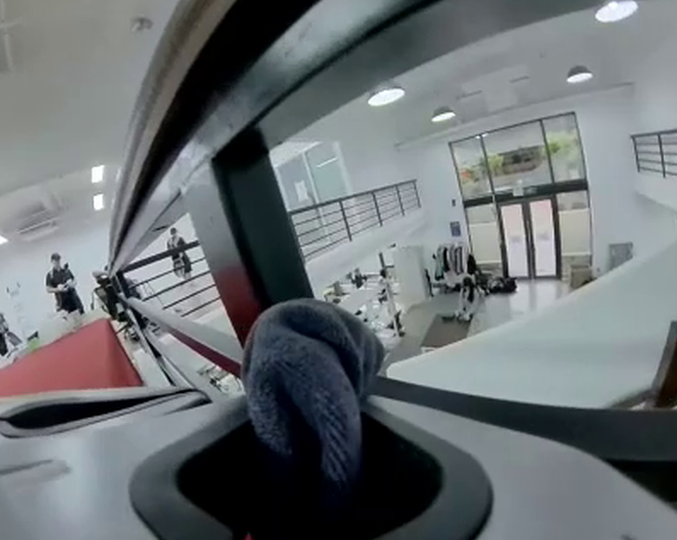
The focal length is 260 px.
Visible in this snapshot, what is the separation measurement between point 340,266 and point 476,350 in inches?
110.34

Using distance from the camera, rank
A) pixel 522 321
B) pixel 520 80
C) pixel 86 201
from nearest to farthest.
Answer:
pixel 522 321 < pixel 520 80 < pixel 86 201

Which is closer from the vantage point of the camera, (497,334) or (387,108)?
(497,334)

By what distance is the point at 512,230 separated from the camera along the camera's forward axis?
6.603 m

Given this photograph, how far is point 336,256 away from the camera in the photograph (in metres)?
4.298

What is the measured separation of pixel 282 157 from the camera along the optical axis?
6014mm

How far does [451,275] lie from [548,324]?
6.584 meters

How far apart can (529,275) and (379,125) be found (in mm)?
5948

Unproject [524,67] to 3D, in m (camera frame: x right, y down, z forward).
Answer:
(3.650, -3.838, 3.605)

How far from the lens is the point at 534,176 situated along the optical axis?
18.852 ft

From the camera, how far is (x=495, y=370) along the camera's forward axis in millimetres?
1654

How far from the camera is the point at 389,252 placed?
908.7 cm

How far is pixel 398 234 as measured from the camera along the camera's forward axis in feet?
19.747

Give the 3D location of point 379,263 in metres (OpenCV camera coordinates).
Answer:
(1.522, -0.253, 9.520)

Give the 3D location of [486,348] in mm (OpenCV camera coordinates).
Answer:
(1043, 547, 1655)

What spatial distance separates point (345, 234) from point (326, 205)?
0.948 metres

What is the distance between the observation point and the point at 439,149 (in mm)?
6804

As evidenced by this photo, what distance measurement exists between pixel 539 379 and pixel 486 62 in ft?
20.092

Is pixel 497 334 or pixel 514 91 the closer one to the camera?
pixel 497 334

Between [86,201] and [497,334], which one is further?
[86,201]

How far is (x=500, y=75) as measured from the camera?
12.677 feet

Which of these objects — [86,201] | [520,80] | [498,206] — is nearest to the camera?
[520,80]

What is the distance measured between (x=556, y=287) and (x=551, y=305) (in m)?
6.637
